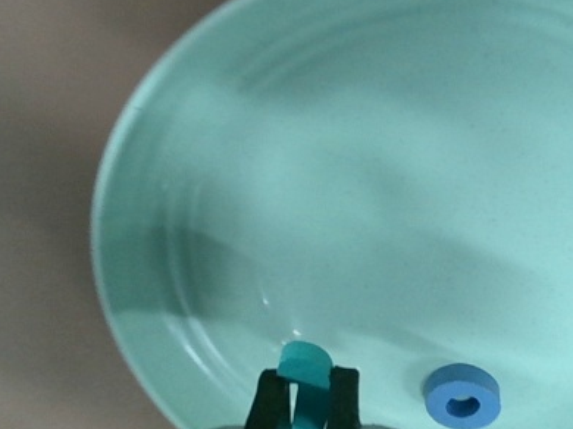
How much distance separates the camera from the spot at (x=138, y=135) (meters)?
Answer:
Roughly 0.15m from the viewpoint.
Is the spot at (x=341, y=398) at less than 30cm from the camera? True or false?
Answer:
true
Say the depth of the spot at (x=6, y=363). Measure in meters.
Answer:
Somewhere near 0.25m.
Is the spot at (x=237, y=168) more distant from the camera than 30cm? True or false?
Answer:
false
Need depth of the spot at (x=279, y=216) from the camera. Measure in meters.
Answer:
The depth is 0.17m.
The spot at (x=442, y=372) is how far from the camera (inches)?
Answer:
I'd say 7in.
